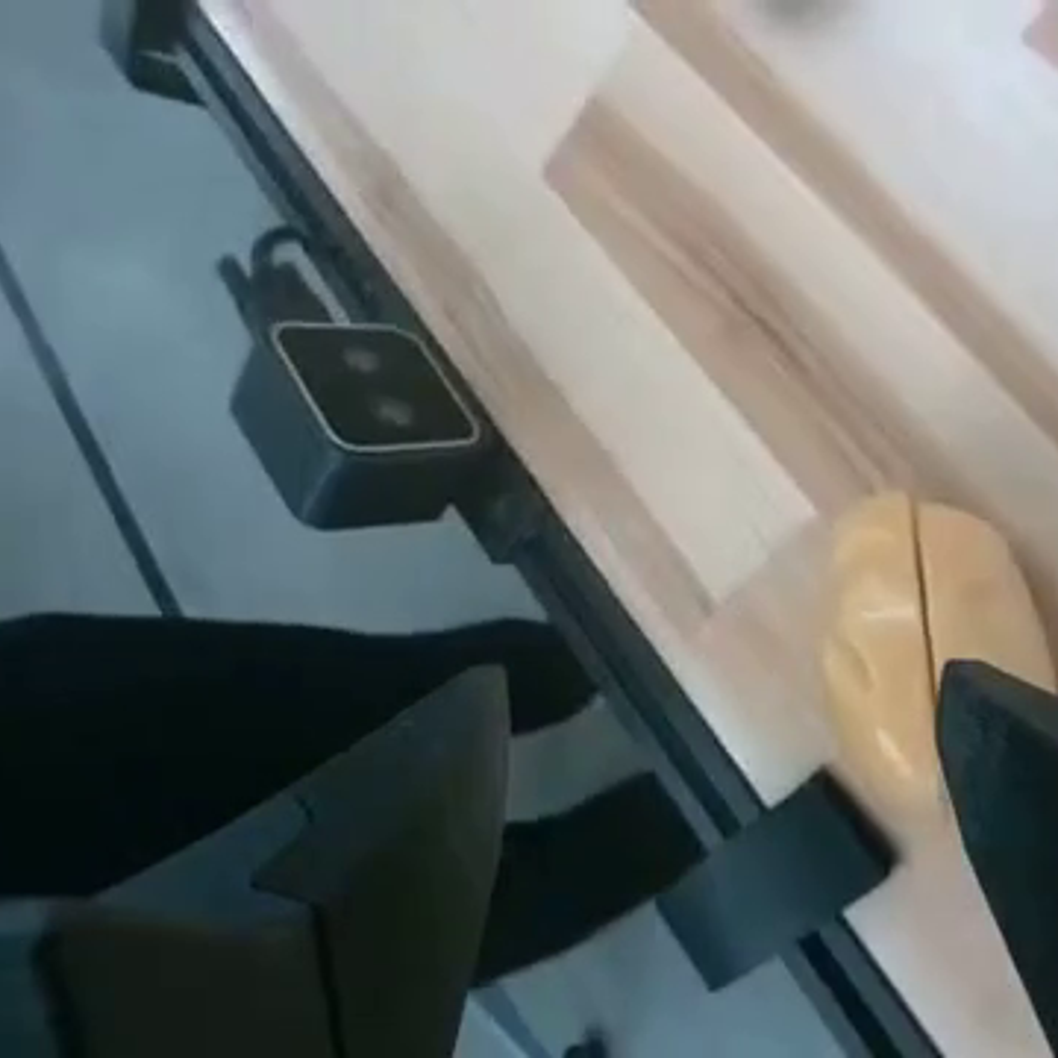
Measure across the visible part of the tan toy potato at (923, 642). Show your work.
Physical span ≈ 3.5 cm
Edges: (827, 672), (1033, 610)
Span in the image = √((1033 − 827)² + (672 − 610)²) = 215 px
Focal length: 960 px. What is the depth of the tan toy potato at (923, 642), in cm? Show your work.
Depth = focal length × physical span / span in the image = 960 × 3.5 / 215 = 15.6 cm
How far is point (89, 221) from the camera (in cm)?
203.6
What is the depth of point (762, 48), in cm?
20.0
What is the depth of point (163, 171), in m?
1.855
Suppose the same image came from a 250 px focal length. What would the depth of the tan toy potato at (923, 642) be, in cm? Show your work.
Depth = focal length × physical span / span in the image = 250 × 3.5 / 215 = 4.1 cm
